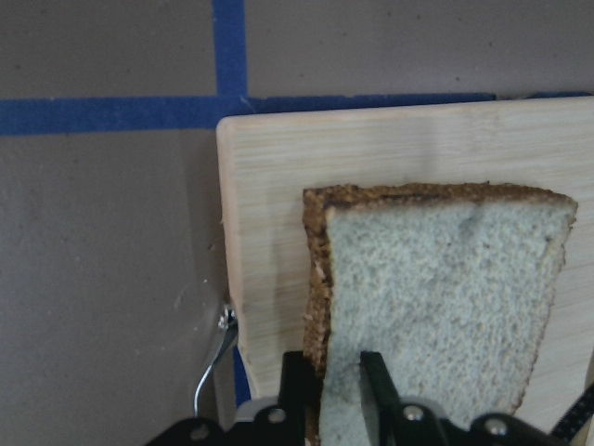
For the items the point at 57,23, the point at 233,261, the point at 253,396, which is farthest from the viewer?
the point at 253,396

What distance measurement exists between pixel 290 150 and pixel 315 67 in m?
0.030

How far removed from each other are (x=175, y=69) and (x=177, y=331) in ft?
0.293

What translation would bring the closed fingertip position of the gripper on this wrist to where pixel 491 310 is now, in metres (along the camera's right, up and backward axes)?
(0.063, 0.024, -0.007)

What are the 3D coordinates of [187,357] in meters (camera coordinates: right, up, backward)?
(-0.041, -0.050, -0.160)

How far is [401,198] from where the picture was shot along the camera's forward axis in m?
0.142

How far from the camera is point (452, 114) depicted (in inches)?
6.02

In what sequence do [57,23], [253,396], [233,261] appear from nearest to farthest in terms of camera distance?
[57,23], [233,261], [253,396]

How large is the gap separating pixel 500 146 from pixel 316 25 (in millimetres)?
82

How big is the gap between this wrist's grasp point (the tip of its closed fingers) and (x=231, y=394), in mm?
41

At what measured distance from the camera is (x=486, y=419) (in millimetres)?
106

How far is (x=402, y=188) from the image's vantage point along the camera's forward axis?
14.8 cm

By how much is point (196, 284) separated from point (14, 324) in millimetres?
58

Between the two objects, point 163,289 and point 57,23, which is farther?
point 163,289

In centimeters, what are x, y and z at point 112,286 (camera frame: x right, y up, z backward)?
(-6.2, -2.1, -14.4)

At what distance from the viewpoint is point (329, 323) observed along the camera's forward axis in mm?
144

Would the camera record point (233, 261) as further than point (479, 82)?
No

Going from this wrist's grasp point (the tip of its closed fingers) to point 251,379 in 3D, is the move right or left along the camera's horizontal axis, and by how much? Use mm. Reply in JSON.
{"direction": "left", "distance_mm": 29}

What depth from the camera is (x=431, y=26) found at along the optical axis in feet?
0.505

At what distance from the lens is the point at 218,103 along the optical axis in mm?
138

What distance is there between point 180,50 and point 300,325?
0.100m

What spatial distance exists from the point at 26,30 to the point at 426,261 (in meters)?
0.139

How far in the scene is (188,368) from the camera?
0.530 feet

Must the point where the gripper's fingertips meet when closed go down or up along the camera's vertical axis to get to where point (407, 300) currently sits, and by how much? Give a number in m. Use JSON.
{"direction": "up", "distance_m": 0.030}

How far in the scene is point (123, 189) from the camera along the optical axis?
136 mm

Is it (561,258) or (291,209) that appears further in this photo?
(561,258)

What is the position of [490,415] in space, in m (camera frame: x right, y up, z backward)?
(0.048, -0.048, -0.107)
